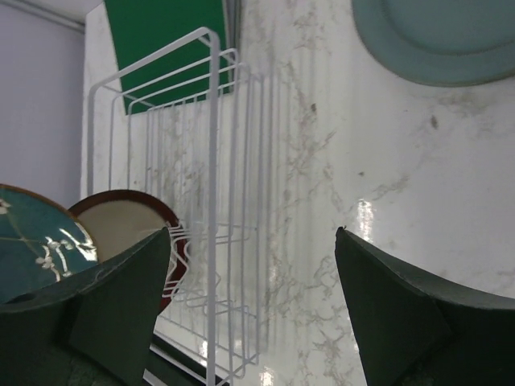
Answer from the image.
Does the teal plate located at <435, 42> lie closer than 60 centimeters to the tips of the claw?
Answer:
Yep
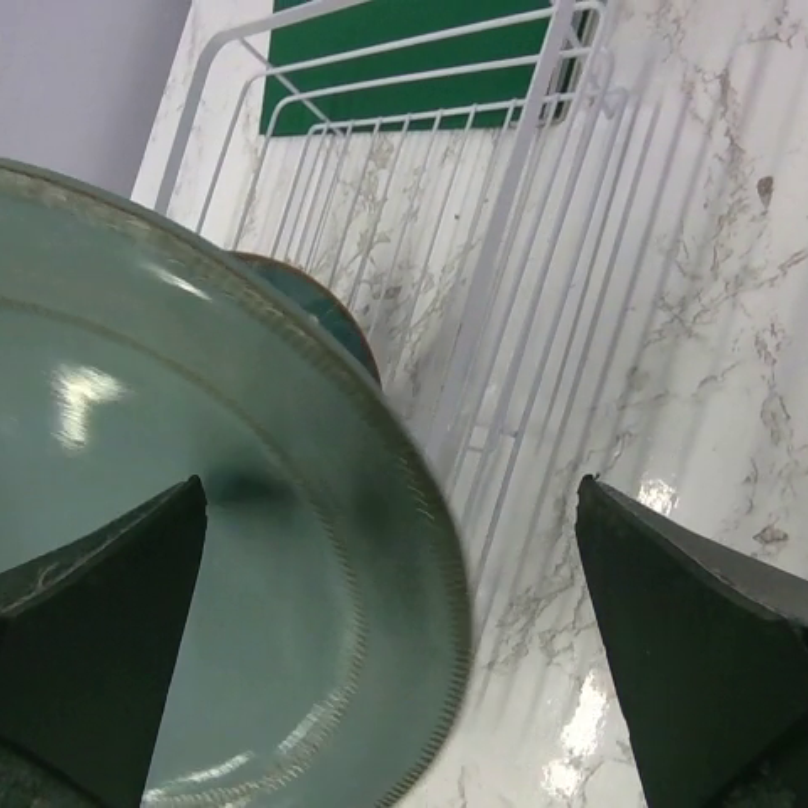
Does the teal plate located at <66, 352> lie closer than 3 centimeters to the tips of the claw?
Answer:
Nope
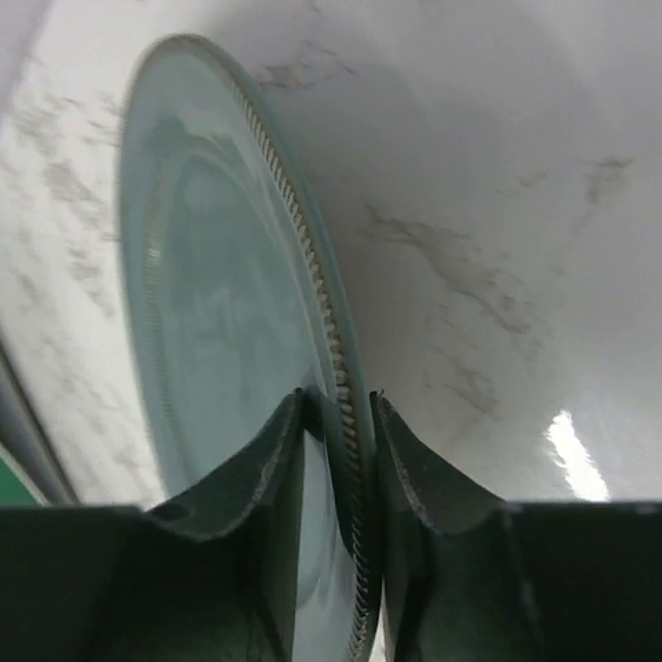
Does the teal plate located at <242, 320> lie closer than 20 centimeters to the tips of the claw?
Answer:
Yep
